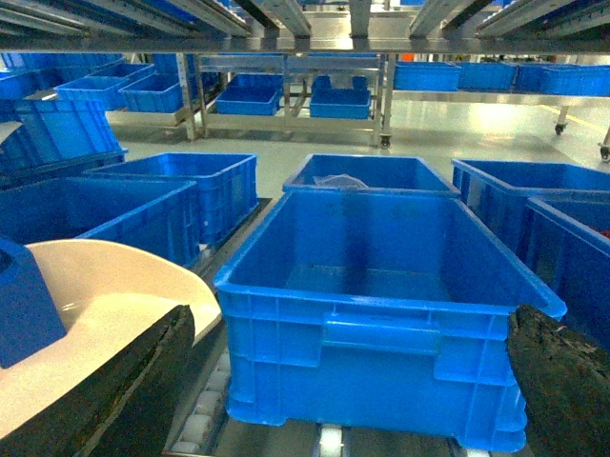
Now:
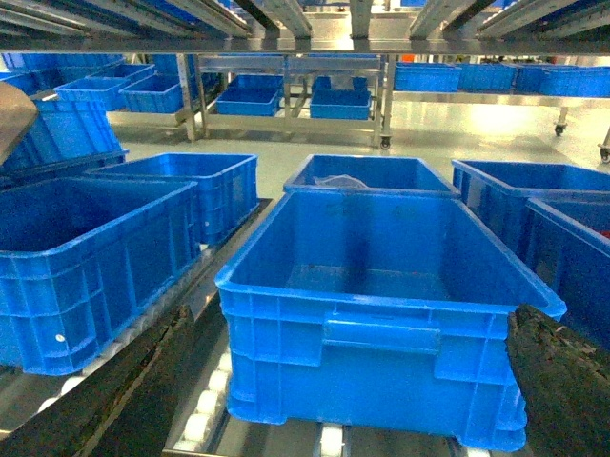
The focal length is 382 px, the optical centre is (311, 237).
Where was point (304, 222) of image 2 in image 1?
[303, 222]
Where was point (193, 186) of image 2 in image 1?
[192, 185]
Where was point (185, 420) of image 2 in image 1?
[184, 421]
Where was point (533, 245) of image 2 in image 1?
[533, 244]
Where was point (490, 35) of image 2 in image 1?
[490, 34]
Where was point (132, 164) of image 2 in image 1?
[131, 163]
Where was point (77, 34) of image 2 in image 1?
[76, 34]
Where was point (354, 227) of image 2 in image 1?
[353, 226]
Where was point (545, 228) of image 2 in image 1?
[545, 227]
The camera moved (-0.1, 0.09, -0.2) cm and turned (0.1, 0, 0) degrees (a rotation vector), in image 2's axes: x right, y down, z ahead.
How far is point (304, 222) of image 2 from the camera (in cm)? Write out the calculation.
In image 1: (303, 222)
Lens distortion: small
Without the rotation = (303, 222) rotated by (-0.1, 0, 0) degrees = (303, 223)
Parallax in x = 303 - 304 = -1 px, too small to triangulate
Depth: about 75.1 cm
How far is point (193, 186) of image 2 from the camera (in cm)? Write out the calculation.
In image 1: (192, 185)
Lens distortion: small
Without the rotation = (192, 185) rotated by (-0.1, 0, 0) degrees = (192, 186)
Parallax in x = 192 - 193 = -1 px, too small to triangulate
Depth: about 76.7 cm
